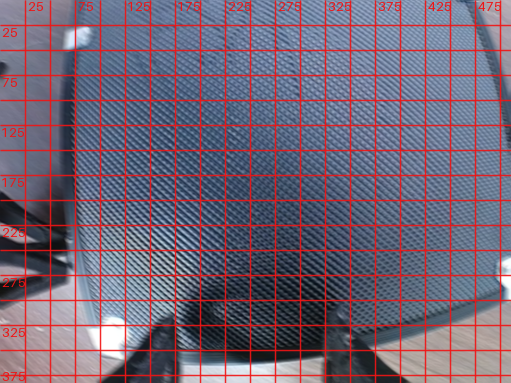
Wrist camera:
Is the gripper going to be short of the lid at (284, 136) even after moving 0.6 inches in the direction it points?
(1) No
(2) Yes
2

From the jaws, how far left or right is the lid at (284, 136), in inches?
right 0.5 inches

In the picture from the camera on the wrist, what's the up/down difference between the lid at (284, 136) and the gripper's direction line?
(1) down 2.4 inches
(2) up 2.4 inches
2

